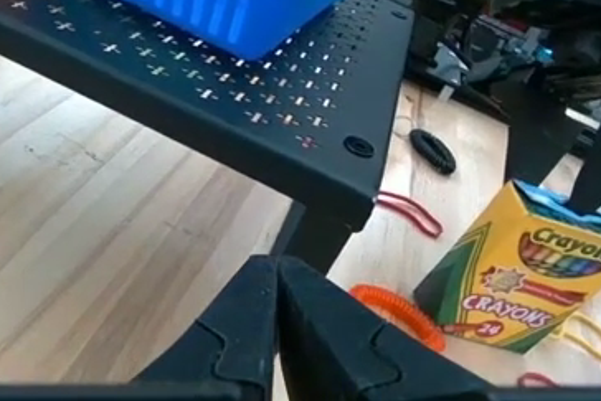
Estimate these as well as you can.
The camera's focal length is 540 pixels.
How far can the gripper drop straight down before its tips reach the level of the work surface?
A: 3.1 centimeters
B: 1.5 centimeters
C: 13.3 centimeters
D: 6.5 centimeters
C
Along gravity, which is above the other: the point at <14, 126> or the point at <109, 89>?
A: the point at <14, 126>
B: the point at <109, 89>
B
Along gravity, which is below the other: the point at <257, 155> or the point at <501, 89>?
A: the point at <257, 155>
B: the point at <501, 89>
B
